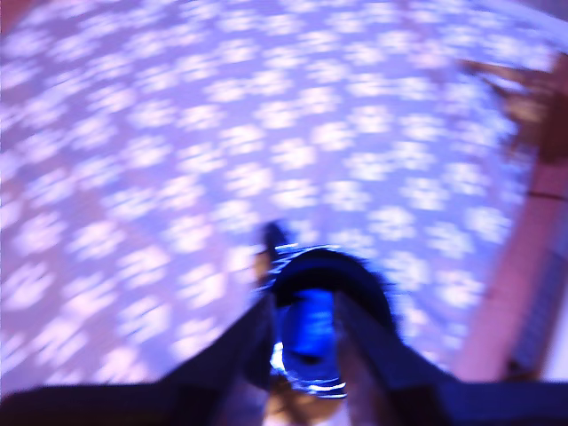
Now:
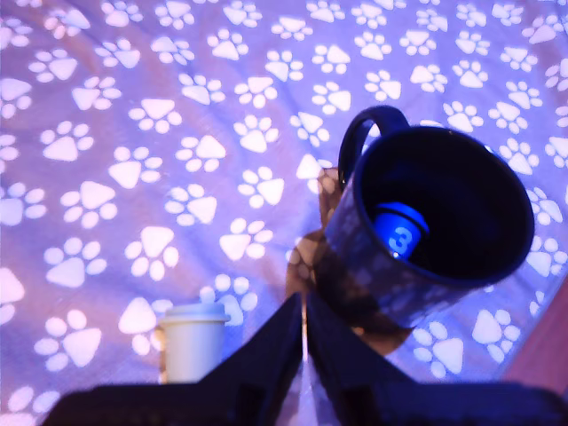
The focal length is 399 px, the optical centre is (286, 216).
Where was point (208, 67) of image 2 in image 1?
[137, 176]
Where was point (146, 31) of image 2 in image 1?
[74, 154]
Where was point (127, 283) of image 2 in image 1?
hidden
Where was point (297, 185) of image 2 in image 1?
[234, 277]
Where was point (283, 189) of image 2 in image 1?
[223, 283]
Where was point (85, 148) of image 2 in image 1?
[44, 288]
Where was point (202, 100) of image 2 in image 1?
[137, 213]
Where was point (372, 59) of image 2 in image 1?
[285, 128]
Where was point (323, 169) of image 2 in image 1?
[254, 256]
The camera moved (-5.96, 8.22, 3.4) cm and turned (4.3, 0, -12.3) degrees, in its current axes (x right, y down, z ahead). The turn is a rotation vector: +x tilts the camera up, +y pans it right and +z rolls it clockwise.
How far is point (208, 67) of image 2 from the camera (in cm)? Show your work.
Match in image 1: (137, 176)
Lens distortion: small
Corrected for the turn = (137, 176) rotated by (-4.3, 0, 12.3) degrees = (147, 175)
Parallax in y = 175 - 67 = 108 px
Pixels from centre = 175 - 216 = -41 px
Depth = (focal length * move down - pixels from centre * move ahead) / parallax = (399 * 8.22 - (-41) * 3.4) / 108 = (3279.78 - (-139.4)) / 108 = 3419.18 / 108 = 31.7 cm
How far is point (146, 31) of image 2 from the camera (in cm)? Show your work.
Match in image 1: (74, 154)
Lens distortion: small
Corrected for the turn = (74, 154) rotated by (-4.3, 0, 12.3) degrees = (91, 141)
Parallax in y = 141 - 31 = 110 px
Pixels from centre = 141 - 216 = -75 px
Depth = (focal length * move down - pixels from centre * move ahead) / parallax = (399 * 8.22 - (-75) * 3.4) / 110 = (3279.78 - (-255)) / 110 = 3534.78 / 110 = 32.1 cm
